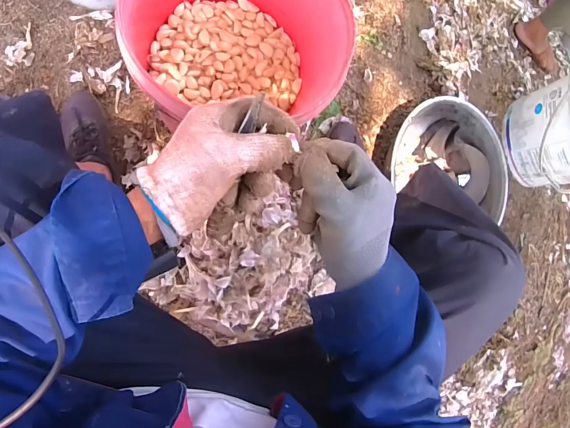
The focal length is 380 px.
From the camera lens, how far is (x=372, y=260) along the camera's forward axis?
1.046ft

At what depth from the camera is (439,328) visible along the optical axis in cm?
36.5

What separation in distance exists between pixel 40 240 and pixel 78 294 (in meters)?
0.056

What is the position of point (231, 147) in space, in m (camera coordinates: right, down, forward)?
(-0.040, -0.050, 0.281)

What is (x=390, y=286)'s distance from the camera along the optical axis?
12.91 inches

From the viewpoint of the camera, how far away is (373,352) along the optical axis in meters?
0.337

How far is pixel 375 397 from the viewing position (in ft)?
1.112

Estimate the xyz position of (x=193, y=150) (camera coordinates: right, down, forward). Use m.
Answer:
(-0.069, -0.048, 0.278)

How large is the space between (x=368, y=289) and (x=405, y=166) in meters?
0.591

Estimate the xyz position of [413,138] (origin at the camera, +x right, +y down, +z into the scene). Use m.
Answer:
(0.314, -0.165, 0.860)

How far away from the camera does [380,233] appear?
1.061 ft

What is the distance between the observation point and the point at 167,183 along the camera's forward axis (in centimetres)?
27.4

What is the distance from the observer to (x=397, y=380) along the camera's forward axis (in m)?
0.340

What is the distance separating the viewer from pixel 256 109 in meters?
0.308
